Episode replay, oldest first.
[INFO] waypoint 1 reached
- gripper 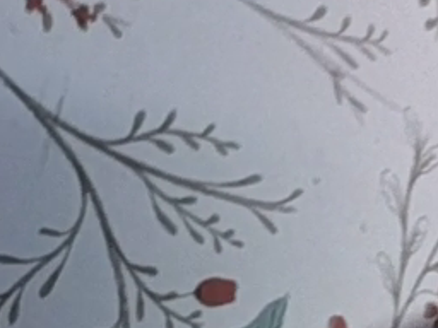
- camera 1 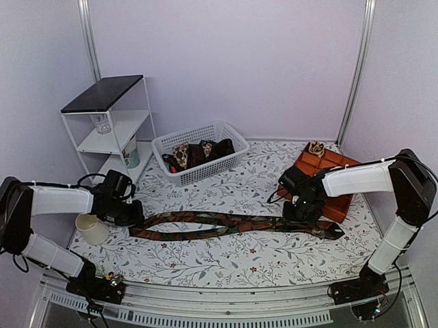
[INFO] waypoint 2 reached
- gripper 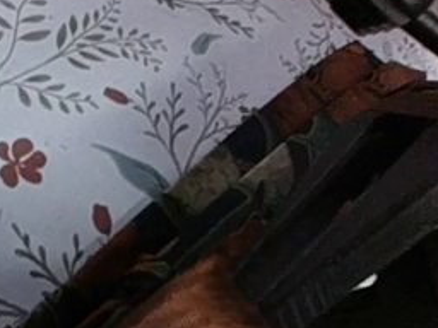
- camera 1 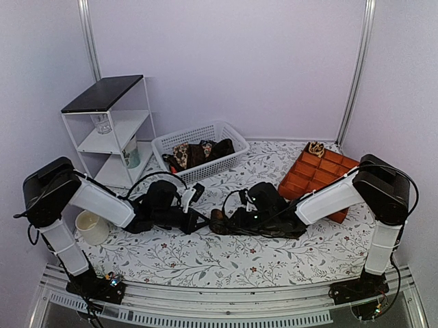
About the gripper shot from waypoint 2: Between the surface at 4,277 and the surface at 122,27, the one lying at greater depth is the surface at 122,27.
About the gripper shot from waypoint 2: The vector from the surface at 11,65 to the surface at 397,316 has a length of 14 centimetres.
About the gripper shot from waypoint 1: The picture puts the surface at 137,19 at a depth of 10 centimetres.
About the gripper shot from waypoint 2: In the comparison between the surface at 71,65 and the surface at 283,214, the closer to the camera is the surface at 283,214.
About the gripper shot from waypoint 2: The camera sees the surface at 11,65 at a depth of 18 centimetres.
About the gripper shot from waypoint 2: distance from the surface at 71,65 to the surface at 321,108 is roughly 8 centimetres
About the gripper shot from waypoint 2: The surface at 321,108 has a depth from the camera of 18 centimetres.
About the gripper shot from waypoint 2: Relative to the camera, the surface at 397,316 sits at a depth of 14 centimetres.
